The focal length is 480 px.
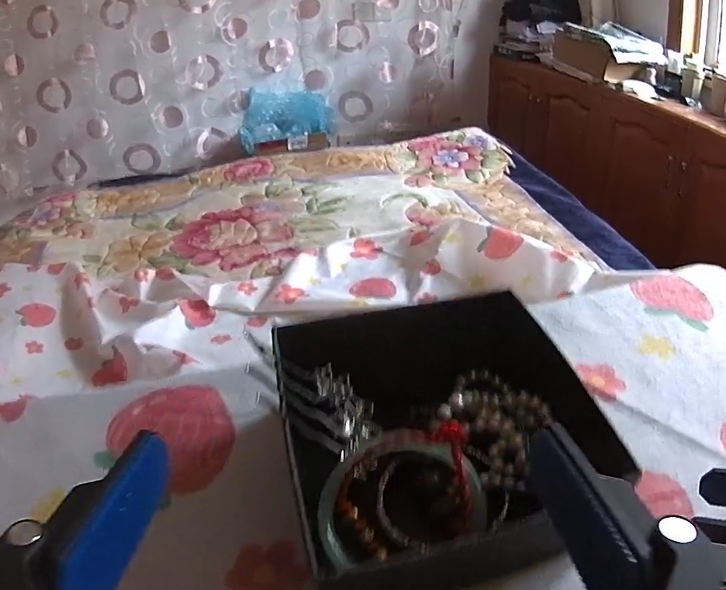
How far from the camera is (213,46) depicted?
1.68 metres

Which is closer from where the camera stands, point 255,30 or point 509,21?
point 255,30

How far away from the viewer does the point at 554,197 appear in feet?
3.72

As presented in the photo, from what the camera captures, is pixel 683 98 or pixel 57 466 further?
pixel 683 98

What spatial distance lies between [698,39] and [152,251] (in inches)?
82.93

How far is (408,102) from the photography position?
2019 millimetres

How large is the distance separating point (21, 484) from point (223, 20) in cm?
190.6

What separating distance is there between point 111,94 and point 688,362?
80.06 inches

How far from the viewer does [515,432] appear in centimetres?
20.8

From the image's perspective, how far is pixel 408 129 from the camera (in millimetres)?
2082

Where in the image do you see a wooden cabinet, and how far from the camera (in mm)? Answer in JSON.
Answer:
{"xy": [700, 175], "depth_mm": 1135}

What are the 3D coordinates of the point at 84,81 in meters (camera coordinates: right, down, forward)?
(-1.125, -0.874, 1.556)

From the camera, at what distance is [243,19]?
5.433ft

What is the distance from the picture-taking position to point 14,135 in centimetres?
154.8

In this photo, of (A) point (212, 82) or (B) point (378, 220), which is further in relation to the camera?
(A) point (212, 82)

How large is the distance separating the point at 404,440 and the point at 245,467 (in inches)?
3.35

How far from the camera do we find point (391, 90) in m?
1.97

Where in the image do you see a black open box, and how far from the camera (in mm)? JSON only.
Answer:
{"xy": [515, 561], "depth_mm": 166}

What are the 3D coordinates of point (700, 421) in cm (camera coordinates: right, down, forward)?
(20.9, 7.7, 23.4)

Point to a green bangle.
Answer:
(333,530)
